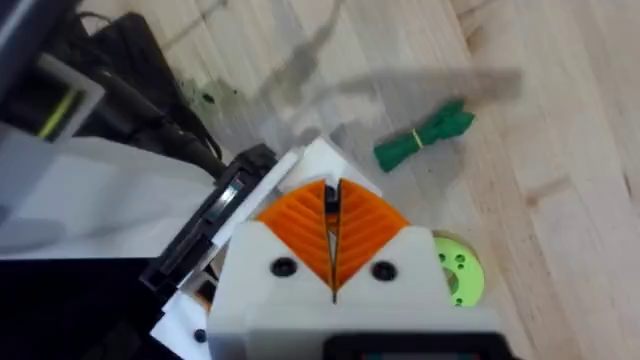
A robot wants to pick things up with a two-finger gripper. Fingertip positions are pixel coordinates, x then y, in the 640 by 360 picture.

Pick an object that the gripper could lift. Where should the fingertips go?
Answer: [[411, 117], [432, 152]]

